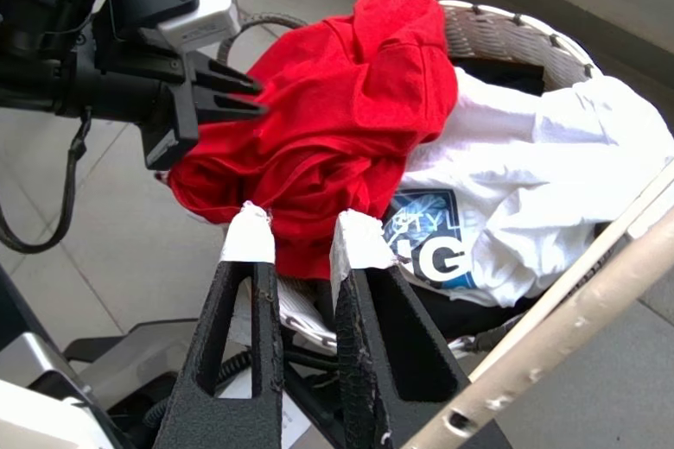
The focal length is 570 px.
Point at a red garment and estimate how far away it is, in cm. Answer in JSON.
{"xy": [354, 72], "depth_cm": 46.9}
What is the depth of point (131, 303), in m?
1.086
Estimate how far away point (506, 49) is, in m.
0.533
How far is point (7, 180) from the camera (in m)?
1.344
